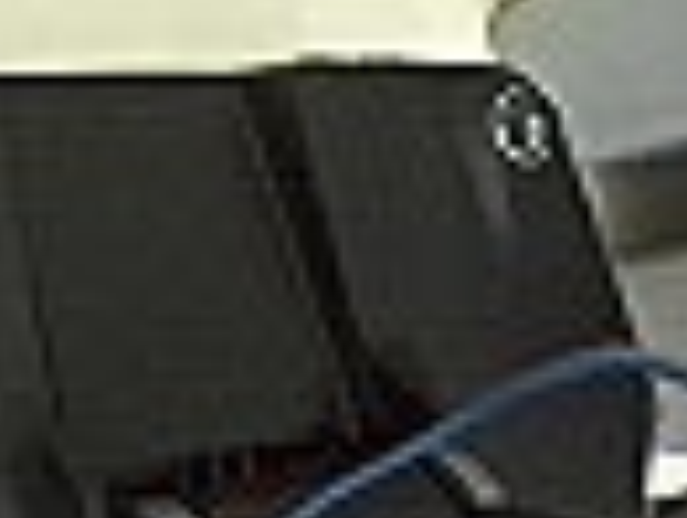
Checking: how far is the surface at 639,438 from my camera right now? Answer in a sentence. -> The surface at 639,438 has a depth from the camera of 68.1 centimetres.
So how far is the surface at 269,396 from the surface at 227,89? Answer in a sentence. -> A straight line from the surface at 269,396 to the surface at 227,89 would be 20.7 centimetres long.
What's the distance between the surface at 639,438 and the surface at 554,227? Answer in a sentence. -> The straight-line distance between the surface at 639,438 and the surface at 554,227 is 14.9 centimetres.
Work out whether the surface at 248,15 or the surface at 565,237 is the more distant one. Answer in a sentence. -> As for the surface at 248,15 and the surface at 565,237, the farther away is the surface at 248,15.
